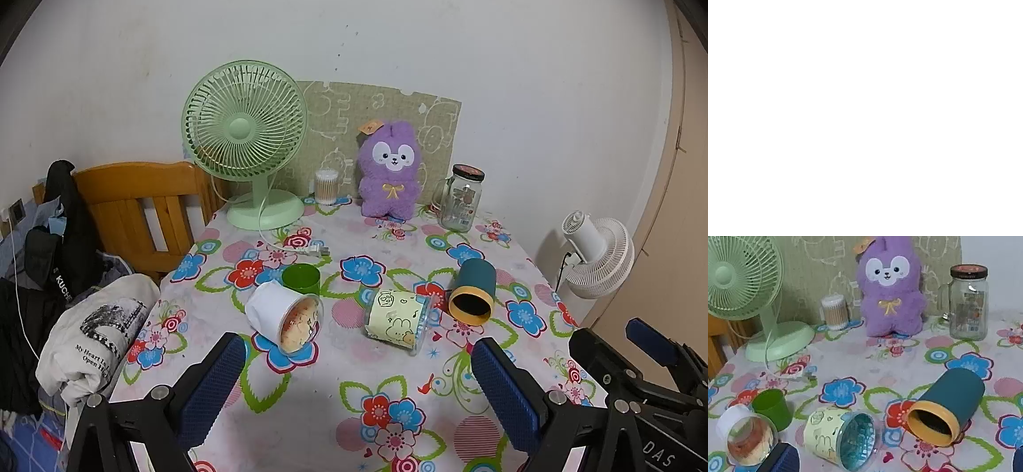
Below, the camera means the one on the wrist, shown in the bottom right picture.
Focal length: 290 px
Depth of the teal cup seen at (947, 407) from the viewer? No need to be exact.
33 centimeters
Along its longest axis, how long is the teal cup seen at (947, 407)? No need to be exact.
11 centimeters
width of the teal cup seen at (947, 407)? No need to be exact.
7 centimeters
